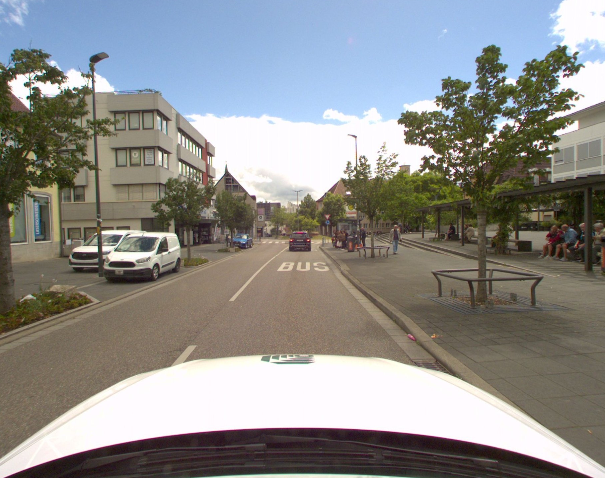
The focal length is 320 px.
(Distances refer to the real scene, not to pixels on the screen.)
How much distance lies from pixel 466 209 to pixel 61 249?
27.5m

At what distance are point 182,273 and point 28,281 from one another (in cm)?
525

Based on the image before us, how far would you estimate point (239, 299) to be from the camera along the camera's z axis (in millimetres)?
7544

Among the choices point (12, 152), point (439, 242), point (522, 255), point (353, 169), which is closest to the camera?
point (12, 152)

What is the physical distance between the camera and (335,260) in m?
16.4

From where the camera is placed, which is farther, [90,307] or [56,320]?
[90,307]

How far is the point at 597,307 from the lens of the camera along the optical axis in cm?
583

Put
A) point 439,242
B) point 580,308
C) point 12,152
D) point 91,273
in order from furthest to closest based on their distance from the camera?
point 439,242 → point 91,273 → point 12,152 → point 580,308

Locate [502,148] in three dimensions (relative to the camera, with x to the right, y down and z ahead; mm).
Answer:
(3414, -1536, 5716)

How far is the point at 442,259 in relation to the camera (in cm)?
1473

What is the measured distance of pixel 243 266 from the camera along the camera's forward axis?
1622 centimetres

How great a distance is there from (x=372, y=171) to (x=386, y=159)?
1.27m

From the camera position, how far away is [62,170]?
6.29m

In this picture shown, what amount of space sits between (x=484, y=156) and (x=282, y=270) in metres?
9.11

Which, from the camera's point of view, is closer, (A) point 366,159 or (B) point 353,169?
(A) point 366,159

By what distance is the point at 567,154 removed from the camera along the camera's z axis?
131 ft

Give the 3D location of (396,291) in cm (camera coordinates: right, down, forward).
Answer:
(223, 123, 790)

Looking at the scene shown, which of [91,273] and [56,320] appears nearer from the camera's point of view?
[56,320]

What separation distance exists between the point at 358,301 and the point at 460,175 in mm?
3344

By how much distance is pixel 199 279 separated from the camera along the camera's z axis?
1129 centimetres

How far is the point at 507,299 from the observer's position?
6629 millimetres

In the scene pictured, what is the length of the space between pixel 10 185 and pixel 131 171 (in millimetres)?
28503

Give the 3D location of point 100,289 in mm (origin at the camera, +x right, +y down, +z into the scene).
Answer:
(-6058, 1486, 9281)
